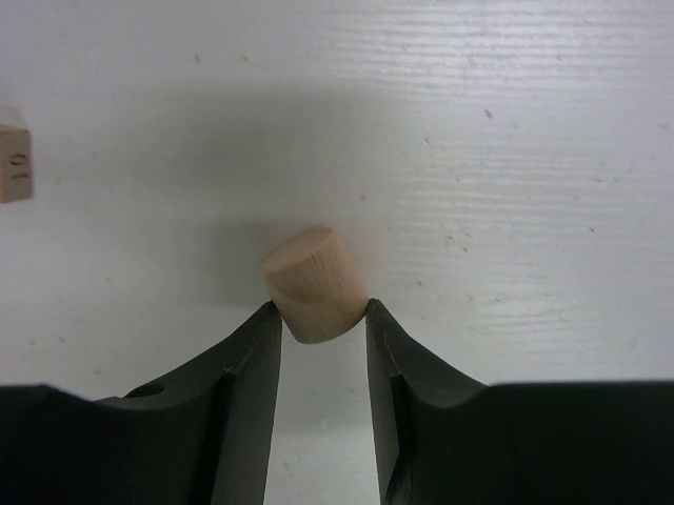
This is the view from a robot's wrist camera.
Question: Find out if the spot at pixel (400, 285) is farther than 360mm from the camera
Answer: no

Question: Distance of the counter located at (506, 158) from the lens?
Answer: It's about 139mm away.

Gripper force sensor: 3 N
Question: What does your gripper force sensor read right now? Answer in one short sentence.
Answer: My gripper force sensor reads 3 N.

Question: How far is the counter located at (506, 158) to the wooden cylinder located at (314, 285)?
Answer: That's roughly 77mm.

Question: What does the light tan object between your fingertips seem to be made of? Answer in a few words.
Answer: Plain, light wood

Question: Is the spot at pixel (44, 257) further back in the scene than the wooden cylinder located at (314, 285)?
Answer: yes

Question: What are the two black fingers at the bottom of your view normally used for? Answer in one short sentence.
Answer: They are normally used for gripping and holding objects.

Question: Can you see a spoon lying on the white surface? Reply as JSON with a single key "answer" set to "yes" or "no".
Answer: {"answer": "no"}

